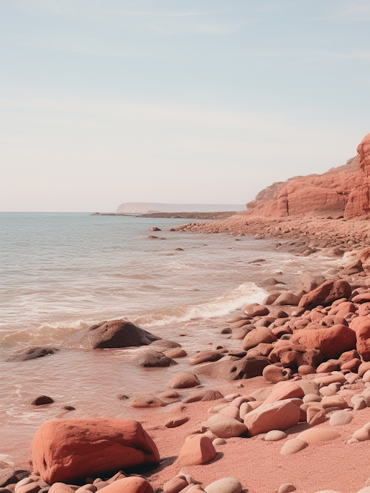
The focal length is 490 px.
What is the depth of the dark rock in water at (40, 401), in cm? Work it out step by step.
Edge pixels: (30, 403), (53, 399)
True span ≈ 28.4 cm
Span in pixels = √((53 − 30)² + (403 − 399)²) = 23 px
Depth = focal length × true span ÷ span in pixels = 490 × 28.4 ÷ 23 = 605.0 cm
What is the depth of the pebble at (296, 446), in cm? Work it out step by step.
Edge pixels: (280, 452), (308, 443)
True span ≈ 21.9 cm
Span in pixels = √((308 − 280)² + (452 − 443)²) = 29 px
Depth = focal length × true span ÷ span in pixels = 490 × 21.9 ÷ 29 = 370.0 cm
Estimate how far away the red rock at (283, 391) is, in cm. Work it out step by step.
Edge pixels: (264, 401), (304, 393)
True span ≈ 40.3 cm
Span in pixels = √((304 − 264)² + (401 − 393)²) = 41 px
Depth = focal length × true span ÷ span in pixels = 490 × 40.3 ÷ 41 = 481.6 cm
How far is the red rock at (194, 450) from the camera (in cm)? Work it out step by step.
Edge pixels: (179, 453), (215, 453)
True span ≈ 29.8 cm
Span in pixels = 215 − 179 = 36 px
Depth = focal length × true span ÷ span in pixels = 490 × 29.8 ÷ 36 = 405.6 cm
